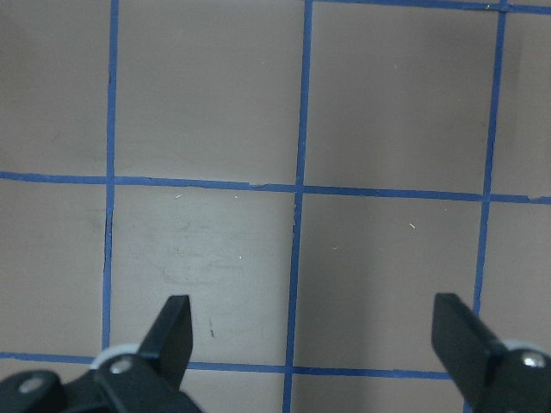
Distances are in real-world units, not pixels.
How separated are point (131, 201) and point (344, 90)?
0.305 metres

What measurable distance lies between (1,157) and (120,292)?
0.228 metres

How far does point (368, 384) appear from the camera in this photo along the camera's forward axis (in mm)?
532

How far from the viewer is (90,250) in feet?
1.694

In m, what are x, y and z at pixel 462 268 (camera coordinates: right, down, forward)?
(0.234, 0.082, 0.523)

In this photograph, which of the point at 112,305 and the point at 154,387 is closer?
the point at 154,387

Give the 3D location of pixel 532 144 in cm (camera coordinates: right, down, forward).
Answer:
(32.0, -7.7, 51.4)

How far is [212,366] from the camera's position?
0.528 metres

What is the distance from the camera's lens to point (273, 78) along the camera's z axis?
0.505 meters

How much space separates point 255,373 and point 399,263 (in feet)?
0.782

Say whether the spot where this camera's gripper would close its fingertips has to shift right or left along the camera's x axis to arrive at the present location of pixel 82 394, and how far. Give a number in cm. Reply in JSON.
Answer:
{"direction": "left", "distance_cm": 5.9}

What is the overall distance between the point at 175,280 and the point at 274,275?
0.420ft

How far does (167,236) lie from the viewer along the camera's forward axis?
516 mm

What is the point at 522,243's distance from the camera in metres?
0.522

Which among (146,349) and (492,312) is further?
(492,312)

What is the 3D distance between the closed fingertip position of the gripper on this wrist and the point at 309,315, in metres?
0.381

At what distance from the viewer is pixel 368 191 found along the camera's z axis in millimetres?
515

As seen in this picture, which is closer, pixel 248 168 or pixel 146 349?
pixel 146 349

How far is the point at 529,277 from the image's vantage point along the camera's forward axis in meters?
0.525

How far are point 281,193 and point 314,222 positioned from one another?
56 millimetres

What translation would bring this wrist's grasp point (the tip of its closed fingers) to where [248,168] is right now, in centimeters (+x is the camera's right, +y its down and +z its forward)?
(-5.5, -8.6, 35.3)

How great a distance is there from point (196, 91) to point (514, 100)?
0.403 m

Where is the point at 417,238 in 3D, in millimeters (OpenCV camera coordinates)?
(175, 43, 520)

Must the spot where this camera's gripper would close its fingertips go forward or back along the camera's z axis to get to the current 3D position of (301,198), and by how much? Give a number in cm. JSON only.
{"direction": "forward", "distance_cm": 35.6}

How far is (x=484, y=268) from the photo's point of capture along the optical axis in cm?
52.4
